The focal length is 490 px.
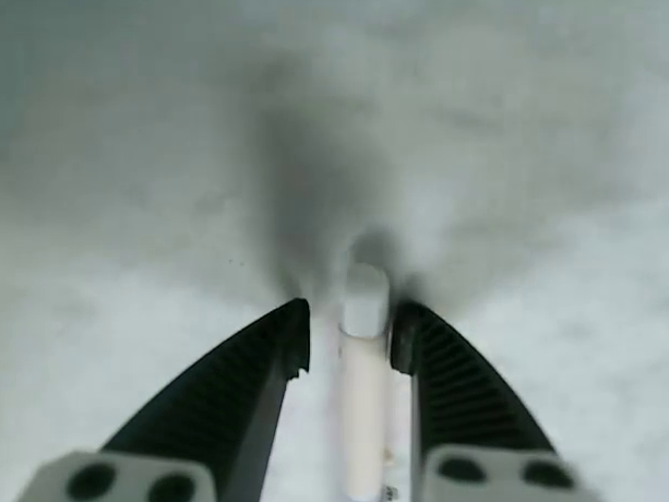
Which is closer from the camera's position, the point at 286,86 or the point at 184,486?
the point at 184,486

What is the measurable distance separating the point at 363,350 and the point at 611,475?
10.2 centimetres

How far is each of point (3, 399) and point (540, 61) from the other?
0.198 m

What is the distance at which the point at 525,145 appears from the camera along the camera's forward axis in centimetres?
12.1

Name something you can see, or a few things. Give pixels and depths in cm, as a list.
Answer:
- white pen (362, 359): 14.7 cm

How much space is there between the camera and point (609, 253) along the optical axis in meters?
0.132

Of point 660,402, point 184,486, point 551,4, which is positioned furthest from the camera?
point 660,402

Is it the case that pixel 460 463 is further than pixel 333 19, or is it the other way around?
pixel 333 19

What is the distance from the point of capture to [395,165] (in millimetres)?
125

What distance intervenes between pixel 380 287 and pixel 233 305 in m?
0.045

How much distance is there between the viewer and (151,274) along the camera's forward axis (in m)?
0.145

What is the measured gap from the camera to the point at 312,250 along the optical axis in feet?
0.453

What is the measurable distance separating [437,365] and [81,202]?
0.338 feet

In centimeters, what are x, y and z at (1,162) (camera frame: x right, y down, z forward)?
(-8.8, -2.4, 13.1)

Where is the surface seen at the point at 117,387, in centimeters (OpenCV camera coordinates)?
(-7.3, 4.6, 16.7)

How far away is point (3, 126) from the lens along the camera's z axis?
127mm

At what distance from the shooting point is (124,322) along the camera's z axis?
0.154m

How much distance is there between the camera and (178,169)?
12.9 centimetres
